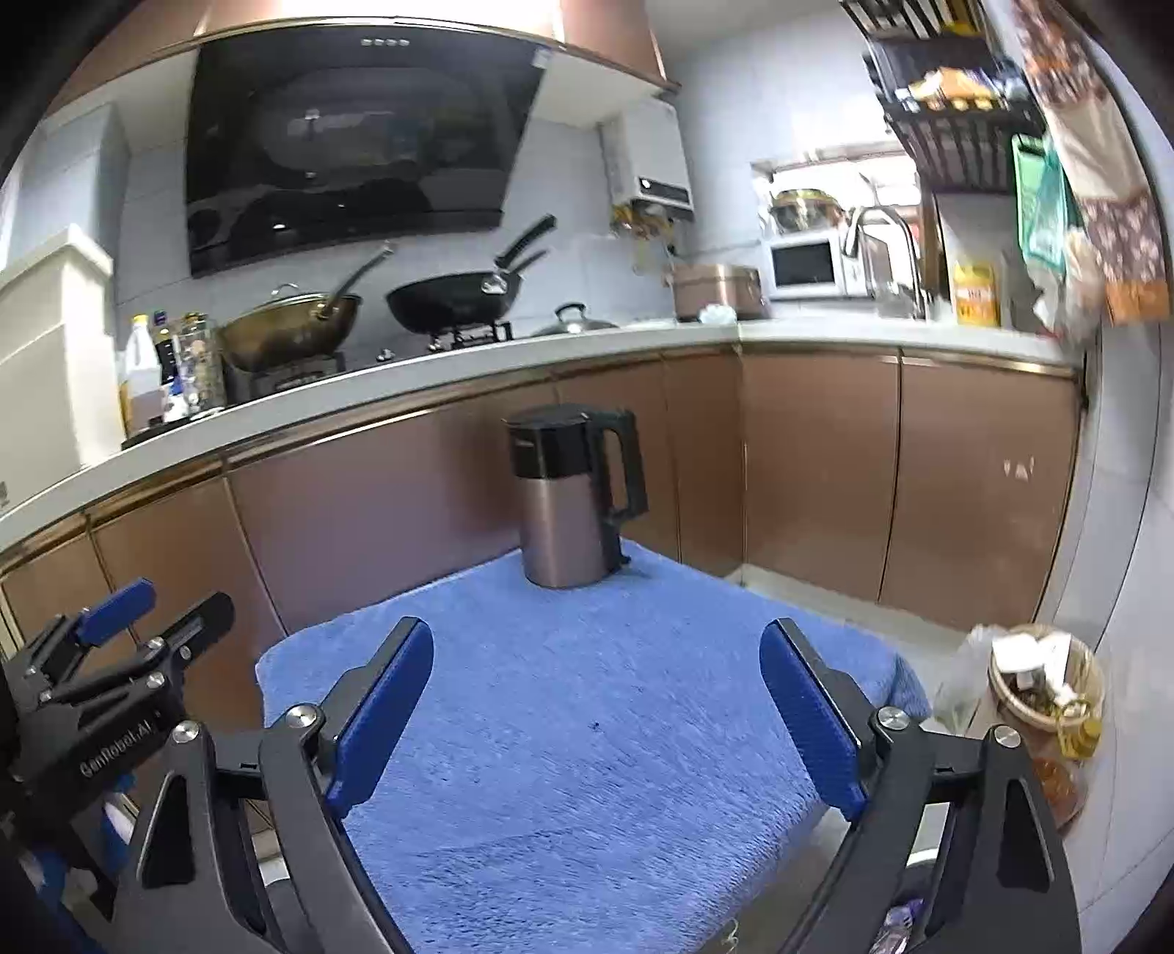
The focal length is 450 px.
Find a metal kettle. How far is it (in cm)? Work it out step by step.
Location: (572, 521)
Endpoints: (519, 501), (645, 486)
Apparent size = sqrt((645 - 519)^2 + (501 - 486)^2) = 127 px
Real size: about 17.3 cm
Depth = focal length * real size / apparent size = 450 * 17.3 / 127 = 61.3 cm
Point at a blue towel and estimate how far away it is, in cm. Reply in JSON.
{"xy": [596, 780], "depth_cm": 32.1}
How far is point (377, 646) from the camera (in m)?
0.52
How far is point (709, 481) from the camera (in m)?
1.14
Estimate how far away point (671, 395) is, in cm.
99.1
